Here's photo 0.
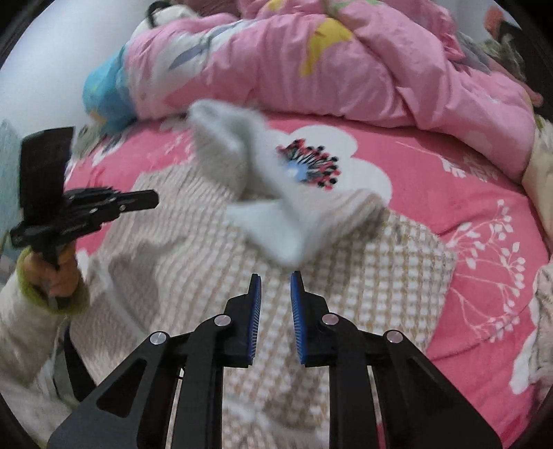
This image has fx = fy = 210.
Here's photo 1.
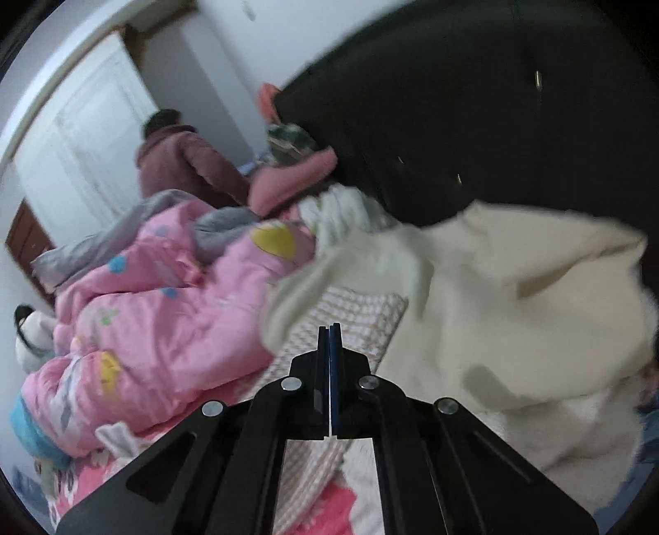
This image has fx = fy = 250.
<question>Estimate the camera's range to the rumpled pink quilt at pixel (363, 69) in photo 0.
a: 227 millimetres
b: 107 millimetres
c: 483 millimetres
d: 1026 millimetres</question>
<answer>a</answer>
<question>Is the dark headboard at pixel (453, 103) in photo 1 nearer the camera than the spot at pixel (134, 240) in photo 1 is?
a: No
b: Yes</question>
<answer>b</answer>
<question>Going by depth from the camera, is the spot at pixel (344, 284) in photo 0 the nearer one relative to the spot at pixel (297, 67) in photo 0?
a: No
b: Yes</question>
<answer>b</answer>
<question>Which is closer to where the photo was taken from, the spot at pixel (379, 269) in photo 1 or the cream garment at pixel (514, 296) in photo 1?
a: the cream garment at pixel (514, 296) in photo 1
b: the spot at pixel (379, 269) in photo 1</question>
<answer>a</answer>
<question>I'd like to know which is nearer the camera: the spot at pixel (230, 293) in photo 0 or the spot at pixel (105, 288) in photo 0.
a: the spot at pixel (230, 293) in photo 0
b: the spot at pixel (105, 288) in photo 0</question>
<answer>a</answer>
